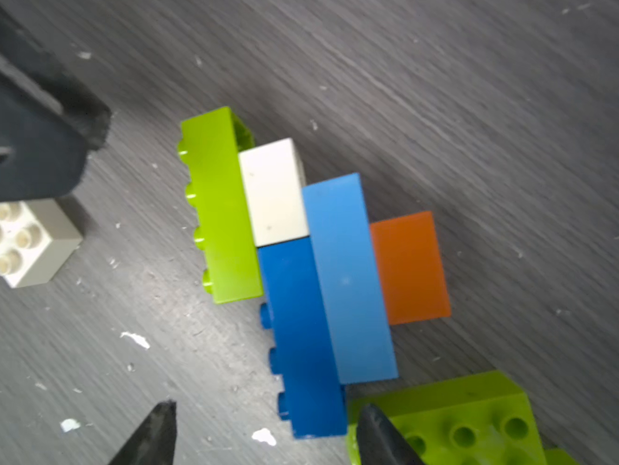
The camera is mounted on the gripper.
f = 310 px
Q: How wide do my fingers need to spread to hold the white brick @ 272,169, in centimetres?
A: 1.9 centimetres
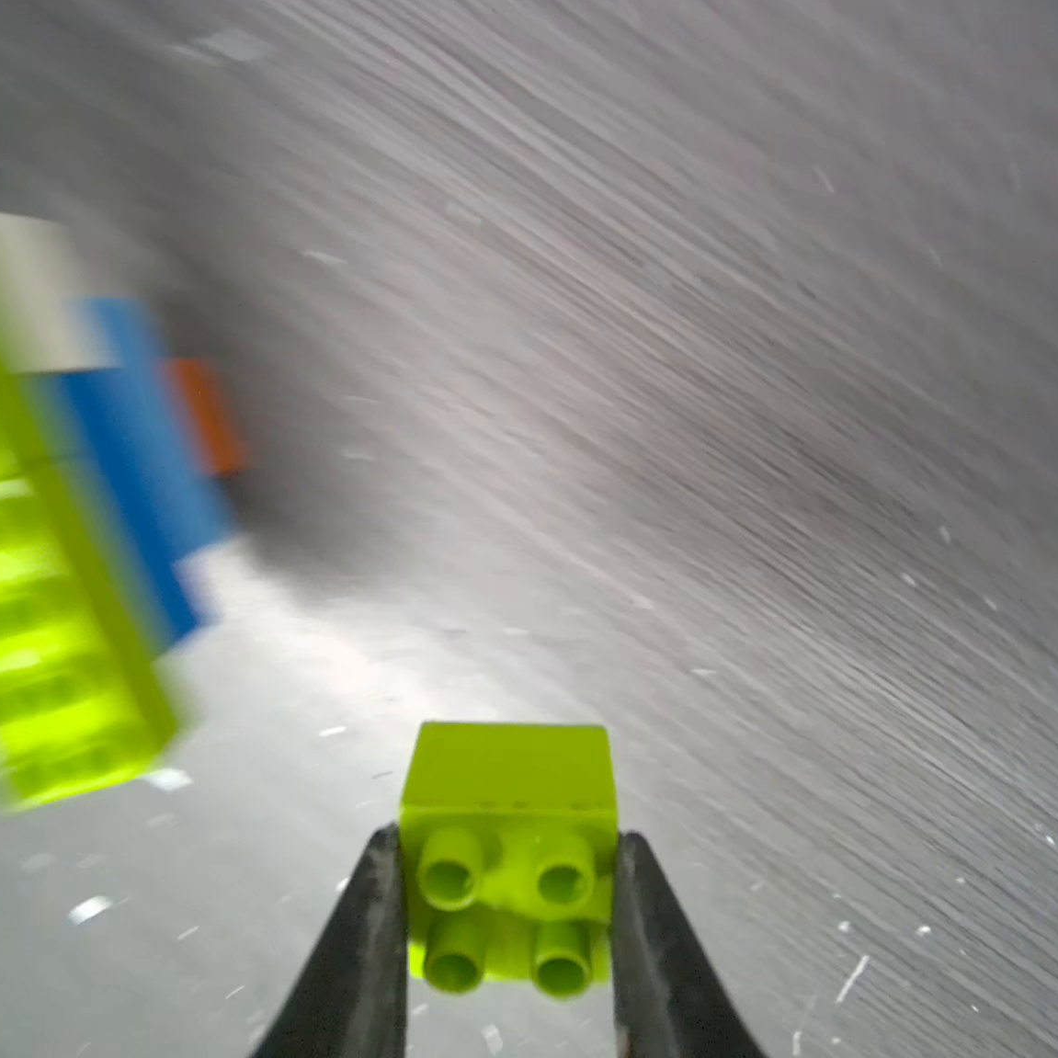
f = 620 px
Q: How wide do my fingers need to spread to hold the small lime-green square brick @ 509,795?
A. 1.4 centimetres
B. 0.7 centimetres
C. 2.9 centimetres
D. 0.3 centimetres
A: C.
